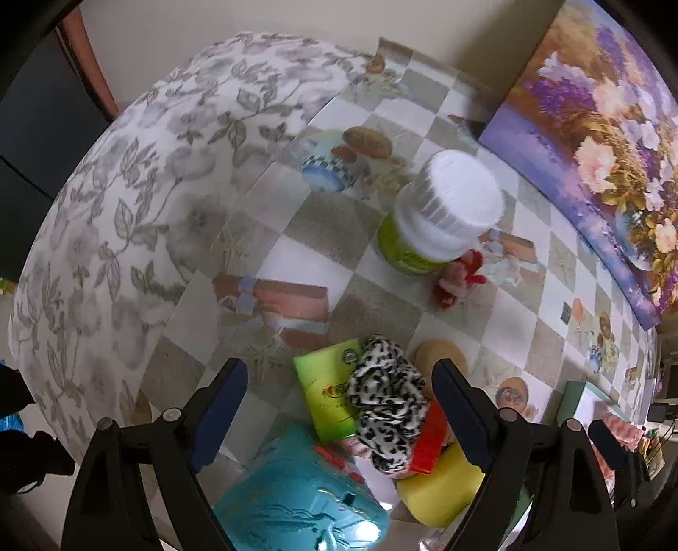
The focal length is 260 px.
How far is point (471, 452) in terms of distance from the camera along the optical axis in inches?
2.69

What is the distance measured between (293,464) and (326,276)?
137 millimetres

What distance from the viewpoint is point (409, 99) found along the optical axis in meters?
0.258

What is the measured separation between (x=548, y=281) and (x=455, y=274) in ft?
0.528

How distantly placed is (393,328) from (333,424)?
87 mm

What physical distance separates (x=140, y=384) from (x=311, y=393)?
15.2cm

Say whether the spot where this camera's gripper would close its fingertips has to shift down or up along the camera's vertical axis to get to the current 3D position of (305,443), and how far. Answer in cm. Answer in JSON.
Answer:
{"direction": "down", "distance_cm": 5.6}

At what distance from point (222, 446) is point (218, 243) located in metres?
0.166

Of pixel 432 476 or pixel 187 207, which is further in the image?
pixel 187 207

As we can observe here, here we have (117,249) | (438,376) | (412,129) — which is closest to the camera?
(438,376)

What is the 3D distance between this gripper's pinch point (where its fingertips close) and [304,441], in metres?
0.062

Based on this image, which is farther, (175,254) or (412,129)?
(412,129)

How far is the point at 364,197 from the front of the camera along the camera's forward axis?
0.717ft

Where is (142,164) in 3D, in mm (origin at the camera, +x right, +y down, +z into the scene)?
(-218, -141, 204)

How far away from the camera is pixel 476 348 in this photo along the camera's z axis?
0.203 m

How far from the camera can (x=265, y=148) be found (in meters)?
0.220

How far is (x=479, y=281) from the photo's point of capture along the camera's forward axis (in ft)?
0.646

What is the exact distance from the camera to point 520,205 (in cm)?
24.2

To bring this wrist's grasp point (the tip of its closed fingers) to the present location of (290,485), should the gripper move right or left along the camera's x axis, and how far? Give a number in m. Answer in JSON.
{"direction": "left", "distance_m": 0.021}

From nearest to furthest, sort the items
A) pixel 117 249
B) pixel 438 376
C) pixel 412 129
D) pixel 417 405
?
pixel 438 376 → pixel 417 405 → pixel 117 249 → pixel 412 129

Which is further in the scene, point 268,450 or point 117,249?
point 117,249

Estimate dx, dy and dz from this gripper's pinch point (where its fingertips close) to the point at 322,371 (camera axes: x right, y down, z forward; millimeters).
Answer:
(-10, 17, 32)

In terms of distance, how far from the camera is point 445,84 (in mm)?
243

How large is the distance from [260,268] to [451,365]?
0.153 metres

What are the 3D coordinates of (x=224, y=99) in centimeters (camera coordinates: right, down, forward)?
(-13.8, -23.4, 23.1)

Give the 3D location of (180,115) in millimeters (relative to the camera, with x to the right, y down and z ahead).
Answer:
(-194, -217, 222)

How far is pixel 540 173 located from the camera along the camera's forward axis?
0.235 m
